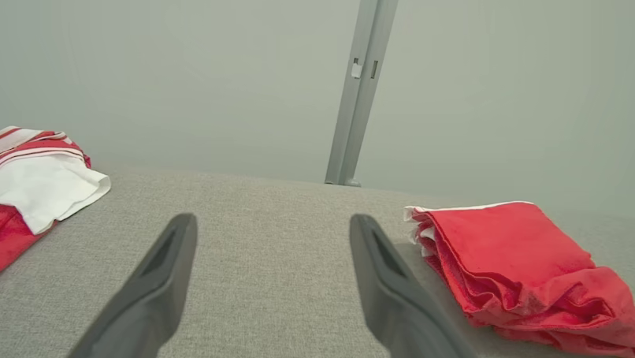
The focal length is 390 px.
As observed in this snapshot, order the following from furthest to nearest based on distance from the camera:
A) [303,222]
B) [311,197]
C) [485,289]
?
1. [311,197]
2. [303,222]
3. [485,289]

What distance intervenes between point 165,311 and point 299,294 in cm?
24.1

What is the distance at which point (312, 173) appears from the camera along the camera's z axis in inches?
34.37

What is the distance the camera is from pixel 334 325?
284 millimetres

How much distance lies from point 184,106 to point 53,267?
0.54 meters

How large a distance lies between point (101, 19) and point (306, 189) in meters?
0.52

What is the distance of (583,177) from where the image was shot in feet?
3.27

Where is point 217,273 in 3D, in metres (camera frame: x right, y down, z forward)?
(-0.083, 0.078, 0.308)

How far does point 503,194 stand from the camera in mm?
968

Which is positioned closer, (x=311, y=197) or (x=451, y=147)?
(x=311, y=197)

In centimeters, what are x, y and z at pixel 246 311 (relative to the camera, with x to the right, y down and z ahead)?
(-5.2, 9.9, 27.7)

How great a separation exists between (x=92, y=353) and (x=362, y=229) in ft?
0.23

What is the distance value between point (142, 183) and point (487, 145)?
30.01 inches

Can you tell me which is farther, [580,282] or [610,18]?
[610,18]

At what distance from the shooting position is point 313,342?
265mm

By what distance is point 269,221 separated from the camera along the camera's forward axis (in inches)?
15.63

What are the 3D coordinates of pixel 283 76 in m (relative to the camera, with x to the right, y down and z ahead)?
(-0.070, -0.203, 0.778)

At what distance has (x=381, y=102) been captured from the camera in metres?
0.84

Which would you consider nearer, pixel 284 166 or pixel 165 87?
pixel 165 87

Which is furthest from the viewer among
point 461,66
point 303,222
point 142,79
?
point 461,66

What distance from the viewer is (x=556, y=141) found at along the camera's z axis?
94.4 centimetres

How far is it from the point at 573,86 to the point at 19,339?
104.0 centimetres

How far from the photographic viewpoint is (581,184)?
100.5 centimetres
